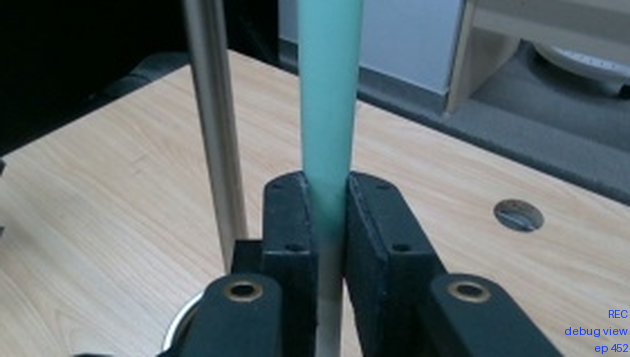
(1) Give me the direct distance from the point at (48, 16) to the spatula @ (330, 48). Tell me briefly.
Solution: I'd say 59.3 inches.
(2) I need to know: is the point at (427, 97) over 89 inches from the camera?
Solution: no
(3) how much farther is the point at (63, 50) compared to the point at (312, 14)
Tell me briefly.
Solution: About 52.0 inches further away.
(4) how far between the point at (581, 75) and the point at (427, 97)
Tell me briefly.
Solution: Roughly 23.9 inches.
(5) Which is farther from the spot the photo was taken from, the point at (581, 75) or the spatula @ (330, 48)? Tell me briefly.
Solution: The point at (581, 75), it's more distant.
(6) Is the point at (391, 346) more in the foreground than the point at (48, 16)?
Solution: yes
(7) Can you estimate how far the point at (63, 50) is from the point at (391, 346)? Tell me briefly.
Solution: 61.9 inches or so.
